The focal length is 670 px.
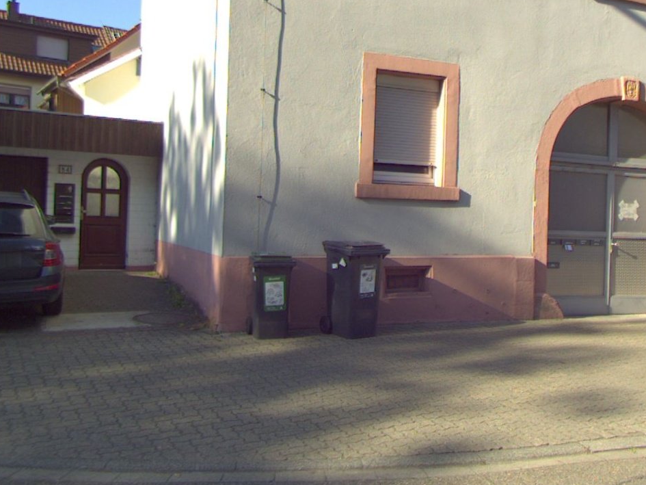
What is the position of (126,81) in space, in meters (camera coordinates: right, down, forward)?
(-4.67, -3.70, 16.29)

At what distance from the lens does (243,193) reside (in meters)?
7.93

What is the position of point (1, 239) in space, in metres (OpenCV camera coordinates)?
(-3.47, -0.03, 7.54)

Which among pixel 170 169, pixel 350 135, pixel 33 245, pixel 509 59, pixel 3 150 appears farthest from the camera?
pixel 3 150

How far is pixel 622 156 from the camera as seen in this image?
400 inches

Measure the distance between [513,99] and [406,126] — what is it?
1614 millimetres

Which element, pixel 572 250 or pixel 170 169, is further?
pixel 170 169

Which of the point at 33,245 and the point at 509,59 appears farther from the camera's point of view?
the point at 509,59

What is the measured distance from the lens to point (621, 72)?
9.69 meters

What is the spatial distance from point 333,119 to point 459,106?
5.98ft

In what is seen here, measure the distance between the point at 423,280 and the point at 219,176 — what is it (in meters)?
2.93

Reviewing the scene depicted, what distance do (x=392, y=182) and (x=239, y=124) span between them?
2.06 meters

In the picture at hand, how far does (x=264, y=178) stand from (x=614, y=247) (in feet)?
18.9

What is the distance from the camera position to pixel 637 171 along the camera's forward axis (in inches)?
406

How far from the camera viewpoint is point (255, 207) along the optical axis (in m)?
7.99

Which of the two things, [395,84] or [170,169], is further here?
[170,169]

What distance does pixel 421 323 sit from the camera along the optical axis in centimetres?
811

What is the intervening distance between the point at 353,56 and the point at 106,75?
32.0 feet

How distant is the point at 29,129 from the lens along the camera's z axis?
11645 mm

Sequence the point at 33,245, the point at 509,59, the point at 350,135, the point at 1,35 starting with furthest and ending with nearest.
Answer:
the point at 1,35, the point at 509,59, the point at 350,135, the point at 33,245

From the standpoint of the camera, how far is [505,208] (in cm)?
918

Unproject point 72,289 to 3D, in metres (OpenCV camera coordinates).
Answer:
(-3.45, 0.61, 9.62)

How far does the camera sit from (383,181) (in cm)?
850
